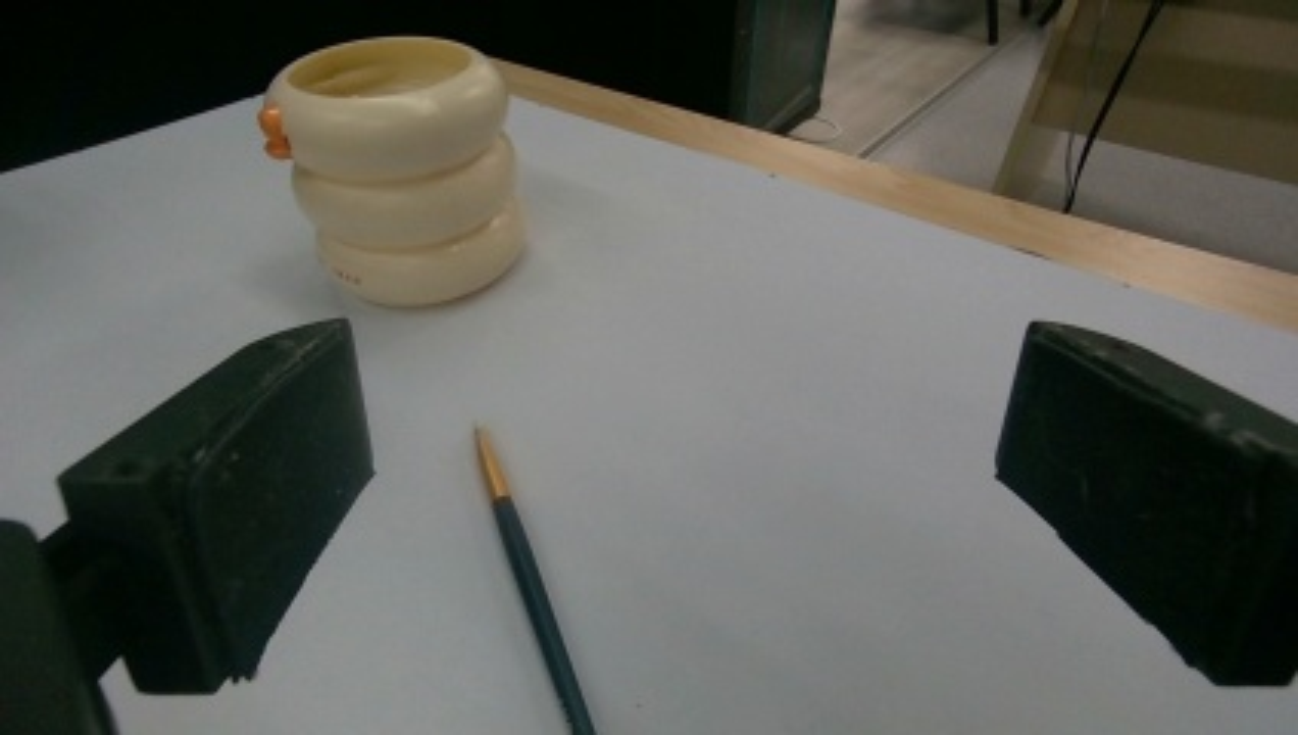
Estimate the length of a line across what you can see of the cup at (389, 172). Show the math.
Physical size ≈ 9.6 cm
Edge pixels: (292, 186), (514, 156)
Apparent size = √((514 - 292)² + (186 - 156)²) = 224 px
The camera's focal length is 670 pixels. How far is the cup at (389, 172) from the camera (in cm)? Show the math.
Distance = focal length · physical size / apparent size = 670 · 9.6 / 224 = 28.7 cm
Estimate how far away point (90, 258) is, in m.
0.355
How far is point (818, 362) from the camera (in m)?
0.287
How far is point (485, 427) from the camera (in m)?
0.262
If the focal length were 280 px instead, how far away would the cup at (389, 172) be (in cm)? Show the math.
Distance = focal length · physical size / apparent size = 280 · 9.6 / 224 = 12.0 cm
